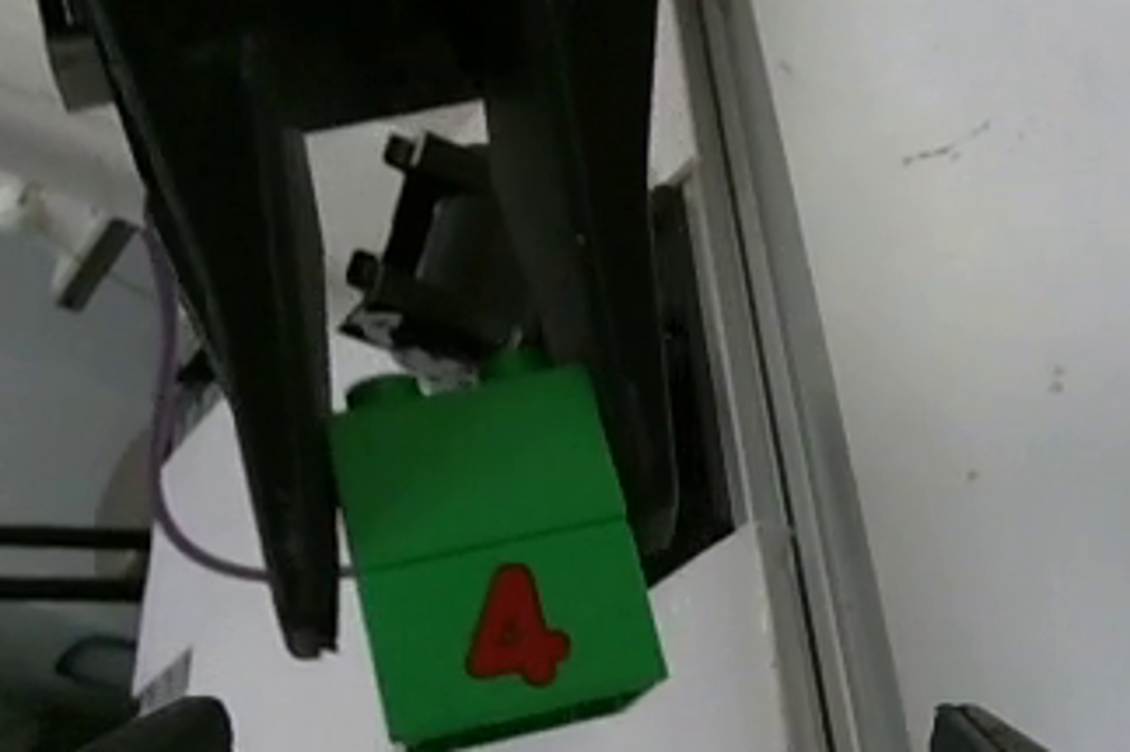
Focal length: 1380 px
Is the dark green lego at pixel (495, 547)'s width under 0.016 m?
No.
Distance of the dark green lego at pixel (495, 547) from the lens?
0.154 m.
